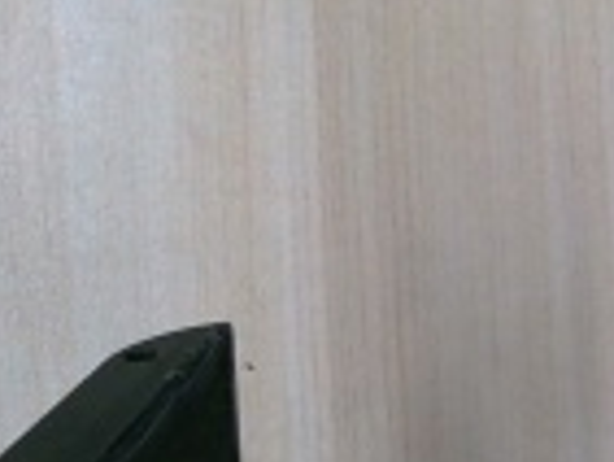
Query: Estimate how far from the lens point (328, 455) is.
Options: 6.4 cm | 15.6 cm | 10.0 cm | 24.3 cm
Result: 15.6 cm
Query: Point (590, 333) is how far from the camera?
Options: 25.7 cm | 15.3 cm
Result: 15.3 cm
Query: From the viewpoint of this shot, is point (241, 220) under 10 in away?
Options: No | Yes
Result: Yes
